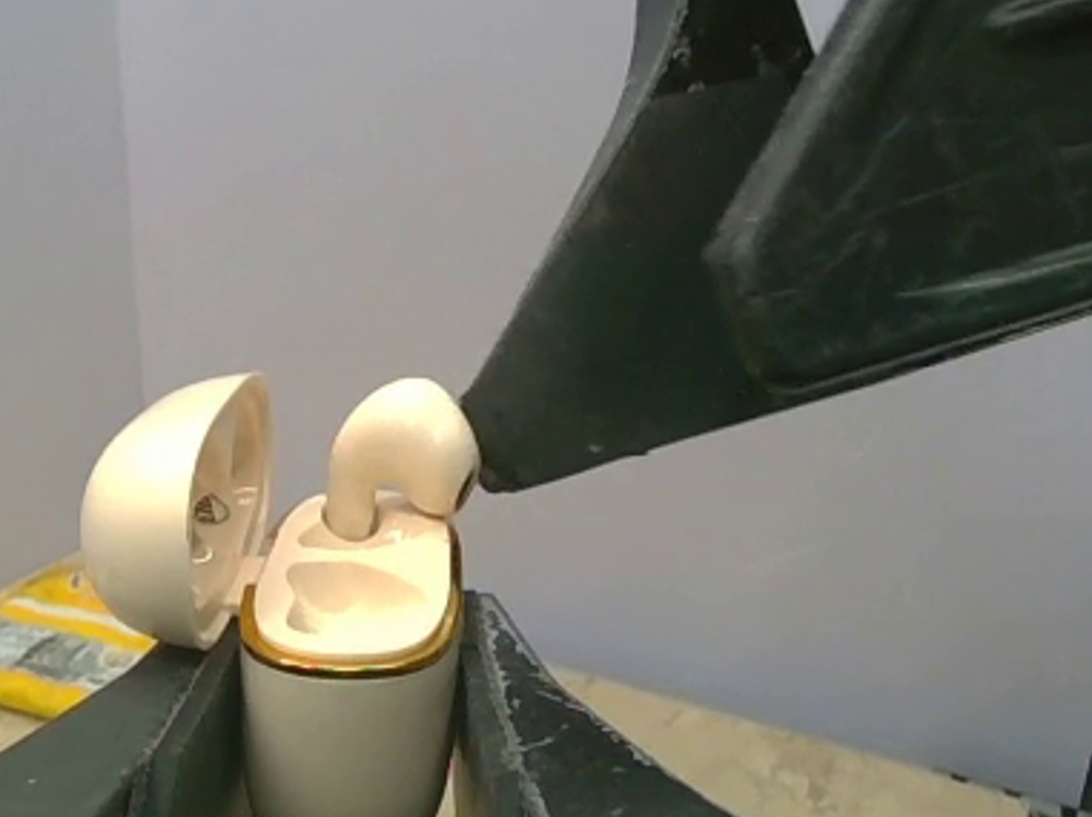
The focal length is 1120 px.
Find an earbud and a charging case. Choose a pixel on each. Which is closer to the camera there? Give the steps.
Earbud: at (396, 451), depth ≈ 13.4 cm
Charging case: at (342, 752), depth ≈ 10.7 cm
Comparison: 10.7 < 13.4
Closer: charging case
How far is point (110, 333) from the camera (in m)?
0.908
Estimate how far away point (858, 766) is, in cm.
65.9
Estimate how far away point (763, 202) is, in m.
0.086
